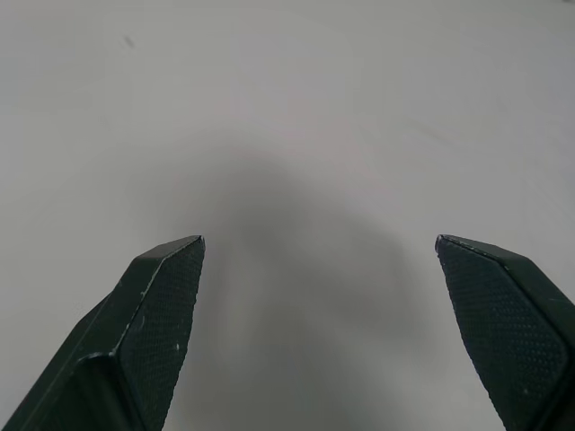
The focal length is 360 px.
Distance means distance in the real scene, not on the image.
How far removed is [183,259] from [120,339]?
0.101 ft

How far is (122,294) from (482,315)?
7.6cm

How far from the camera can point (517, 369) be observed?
0.067m

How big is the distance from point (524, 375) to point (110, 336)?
74 mm

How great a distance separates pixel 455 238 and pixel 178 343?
75 millimetres

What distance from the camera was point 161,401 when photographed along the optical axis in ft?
0.227

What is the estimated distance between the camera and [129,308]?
62 mm

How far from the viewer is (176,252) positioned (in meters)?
0.082

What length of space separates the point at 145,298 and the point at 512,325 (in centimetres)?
7.0

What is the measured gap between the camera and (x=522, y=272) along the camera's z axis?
7.0cm

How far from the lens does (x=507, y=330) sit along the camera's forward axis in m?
0.069

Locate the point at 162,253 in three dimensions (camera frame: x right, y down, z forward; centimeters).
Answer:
(-2.8, 0.8, 8.0)

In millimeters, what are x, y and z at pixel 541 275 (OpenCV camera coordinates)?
(50, 12, 69)

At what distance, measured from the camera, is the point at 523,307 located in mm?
65

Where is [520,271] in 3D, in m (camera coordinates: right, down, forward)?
(0.047, 0.011, 0.070)

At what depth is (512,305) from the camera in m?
0.068

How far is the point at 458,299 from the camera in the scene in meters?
0.091
